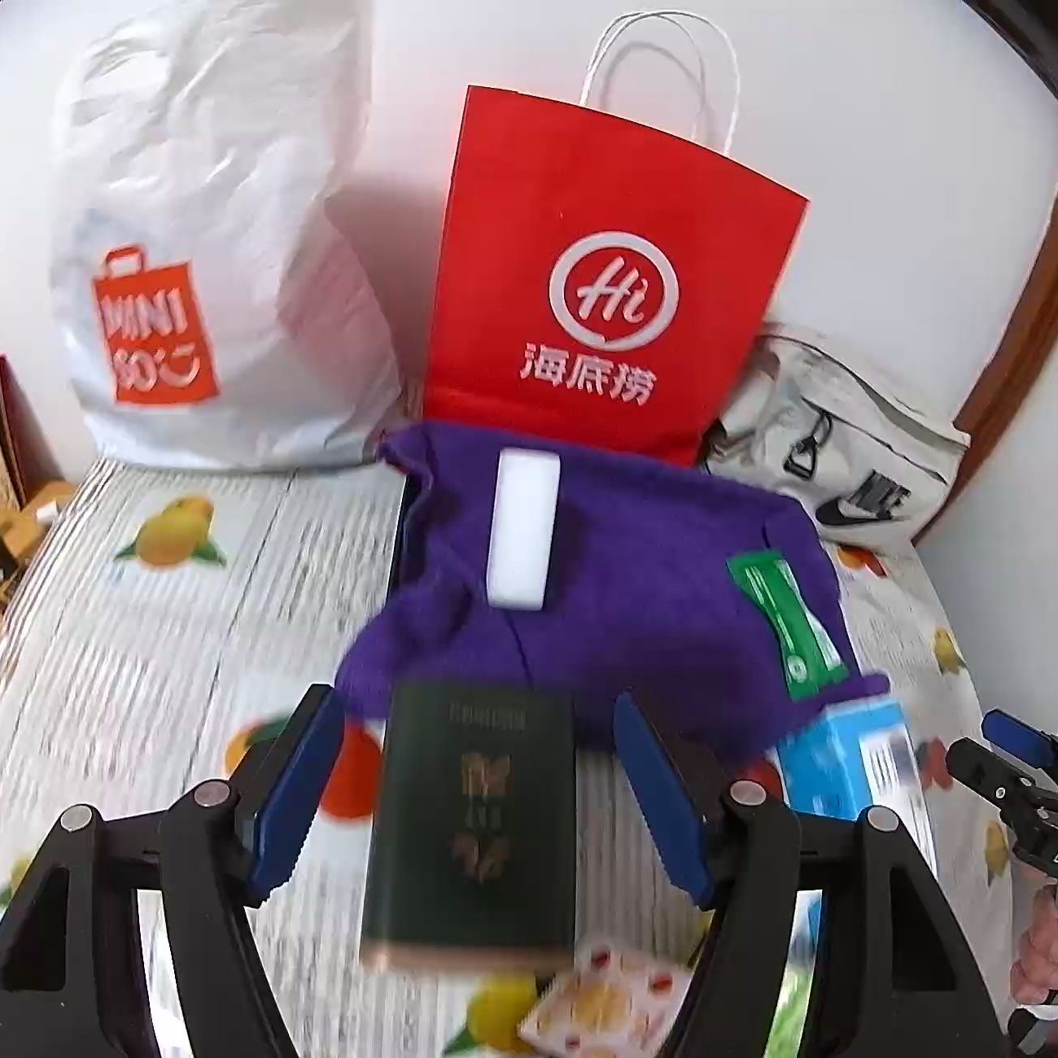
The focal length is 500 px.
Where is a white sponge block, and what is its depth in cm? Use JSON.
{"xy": [525, 530], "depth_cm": 25.9}
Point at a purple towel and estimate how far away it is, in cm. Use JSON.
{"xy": [610, 587], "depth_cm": 32.7}
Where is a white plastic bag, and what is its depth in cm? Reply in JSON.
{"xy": [203, 286], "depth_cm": 19.4}
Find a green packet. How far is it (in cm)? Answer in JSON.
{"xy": [785, 623], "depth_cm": 32.6}
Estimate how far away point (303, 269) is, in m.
0.216
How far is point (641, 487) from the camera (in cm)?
37.9
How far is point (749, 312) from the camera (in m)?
0.278
